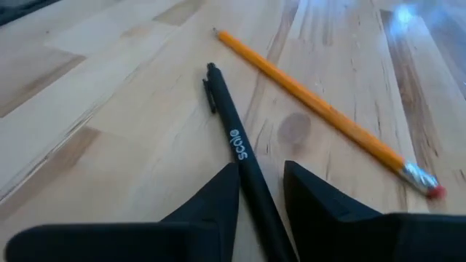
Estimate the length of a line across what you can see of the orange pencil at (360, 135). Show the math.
Physical size ≈ 12.2 cm
Endpoints: (213, 29), (443, 195)
Size in pixels = √((443 − 213)² + (195 − 29)²) = 284 px
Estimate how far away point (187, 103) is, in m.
0.10
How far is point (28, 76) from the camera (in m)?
0.10
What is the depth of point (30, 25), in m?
0.12
